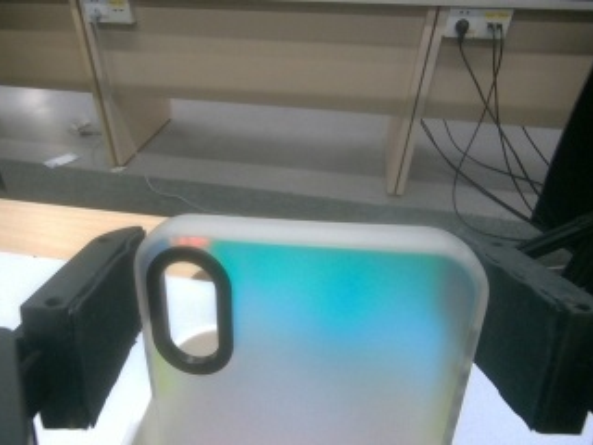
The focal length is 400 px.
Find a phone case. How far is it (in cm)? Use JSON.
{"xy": [353, 301], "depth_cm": 7.2}
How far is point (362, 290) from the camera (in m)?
0.071
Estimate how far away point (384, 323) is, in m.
0.073
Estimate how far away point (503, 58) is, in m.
1.244
